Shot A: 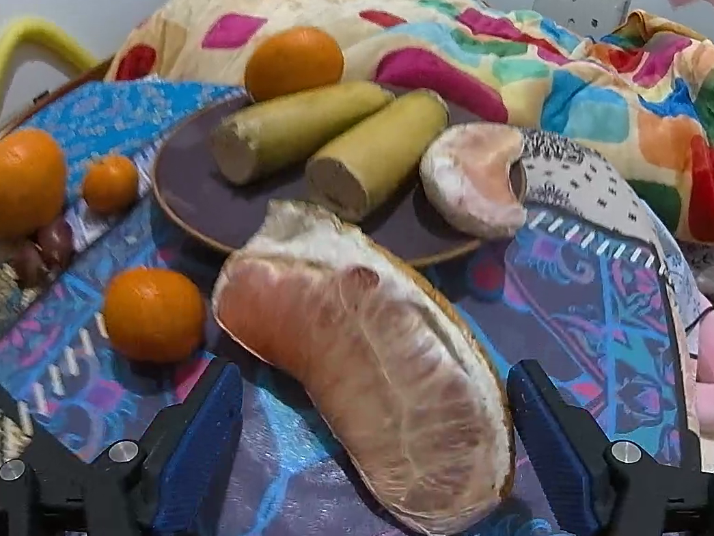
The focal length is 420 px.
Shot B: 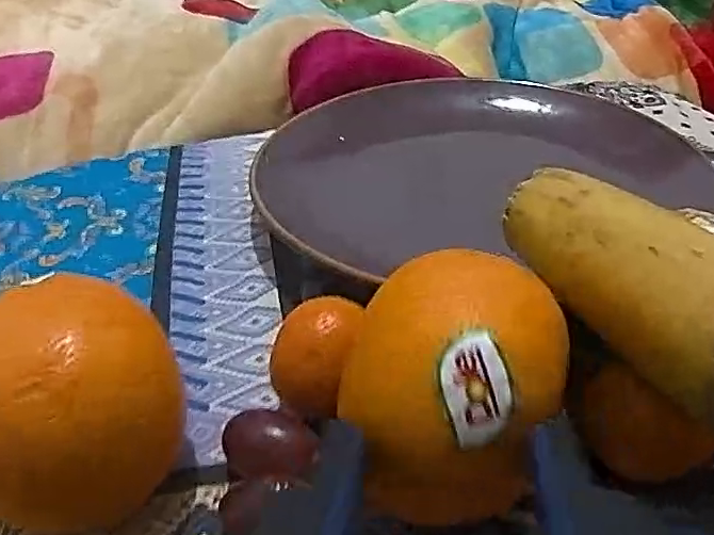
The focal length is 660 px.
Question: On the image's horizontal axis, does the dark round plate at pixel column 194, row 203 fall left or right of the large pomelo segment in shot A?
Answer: left

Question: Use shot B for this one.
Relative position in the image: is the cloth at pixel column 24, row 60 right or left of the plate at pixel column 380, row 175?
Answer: left

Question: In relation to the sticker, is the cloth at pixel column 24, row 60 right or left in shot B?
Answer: left

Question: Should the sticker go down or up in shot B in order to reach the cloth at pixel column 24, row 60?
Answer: up

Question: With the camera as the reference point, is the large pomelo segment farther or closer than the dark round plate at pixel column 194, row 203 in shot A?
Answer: closer

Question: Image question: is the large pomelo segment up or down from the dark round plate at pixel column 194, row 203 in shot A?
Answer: down

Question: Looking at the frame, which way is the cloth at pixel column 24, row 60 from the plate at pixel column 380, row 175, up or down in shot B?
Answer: up

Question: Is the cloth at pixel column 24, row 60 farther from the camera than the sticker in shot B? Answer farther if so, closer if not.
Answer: farther

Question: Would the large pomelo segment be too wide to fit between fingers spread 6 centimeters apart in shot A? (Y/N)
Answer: N

